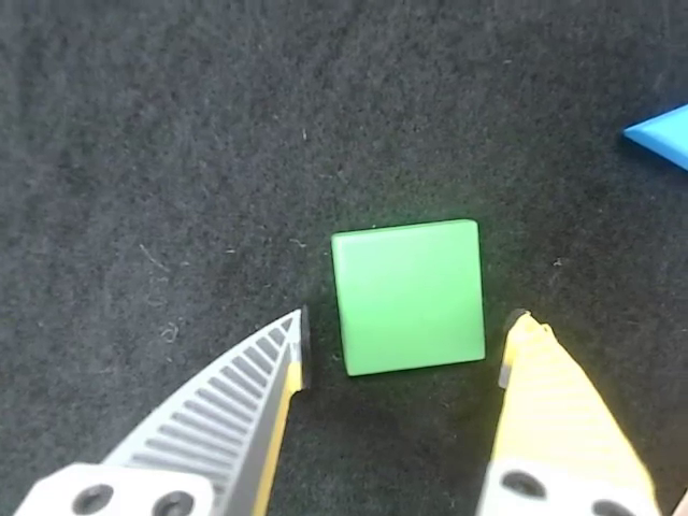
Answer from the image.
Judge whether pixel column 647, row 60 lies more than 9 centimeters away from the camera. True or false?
true
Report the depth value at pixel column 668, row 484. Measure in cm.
15 centimeters
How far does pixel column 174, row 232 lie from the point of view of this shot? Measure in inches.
5 inches
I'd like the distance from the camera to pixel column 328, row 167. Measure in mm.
132 millimeters
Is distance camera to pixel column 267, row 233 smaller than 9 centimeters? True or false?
false
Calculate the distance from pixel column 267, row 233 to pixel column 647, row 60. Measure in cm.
12 centimeters
